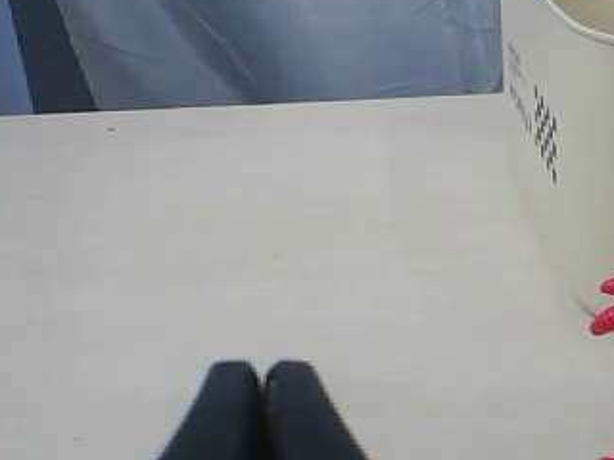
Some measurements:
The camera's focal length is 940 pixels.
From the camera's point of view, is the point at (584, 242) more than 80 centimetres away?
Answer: no
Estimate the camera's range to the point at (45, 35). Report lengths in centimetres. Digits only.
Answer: 99.8
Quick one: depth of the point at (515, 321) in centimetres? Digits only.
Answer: 45.8
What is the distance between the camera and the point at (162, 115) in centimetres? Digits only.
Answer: 69.0
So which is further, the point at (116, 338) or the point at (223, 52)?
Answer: point at (223, 52)
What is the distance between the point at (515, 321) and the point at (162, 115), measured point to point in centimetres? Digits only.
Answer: 33.5
